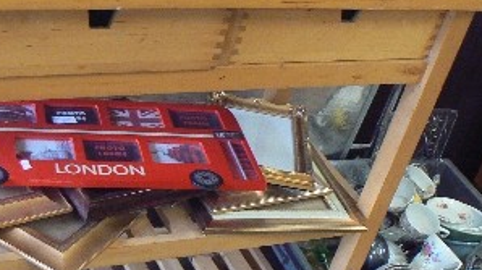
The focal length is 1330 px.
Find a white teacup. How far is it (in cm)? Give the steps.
Position in the image: (435, 257)
Opposite edges: (416, 256), (461, 262)
Span in pixels = √((461 − 416)² + (262 − 256)²) = 45 px
True span ≈ 8.0 cm
Depth = focal length × true span ÷ span in pixels = 1330 × 8.0 ÷ 45 = 236.4 cm
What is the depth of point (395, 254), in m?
2.33
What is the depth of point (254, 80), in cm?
176.7
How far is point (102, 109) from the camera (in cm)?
198.1
